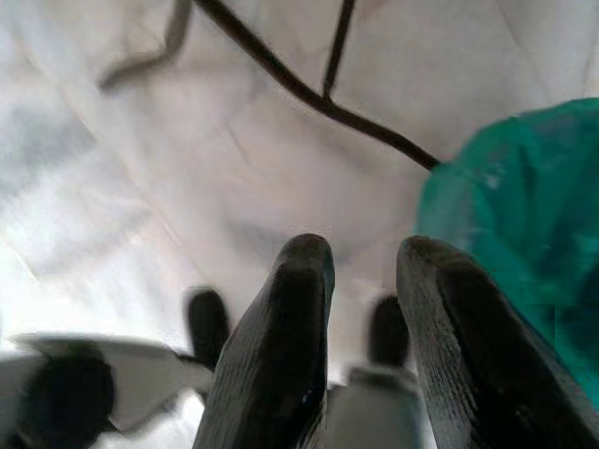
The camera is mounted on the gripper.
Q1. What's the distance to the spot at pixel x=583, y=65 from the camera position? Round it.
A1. ~65 cm

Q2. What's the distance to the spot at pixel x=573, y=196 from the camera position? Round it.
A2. ~41 cm

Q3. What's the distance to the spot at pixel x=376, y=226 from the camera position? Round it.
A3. ~64 cm

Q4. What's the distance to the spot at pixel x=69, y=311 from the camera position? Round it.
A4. ~69 cm

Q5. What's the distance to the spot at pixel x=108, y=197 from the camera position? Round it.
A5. ~71 cm

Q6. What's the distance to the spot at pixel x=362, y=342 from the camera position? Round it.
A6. ~63 cm

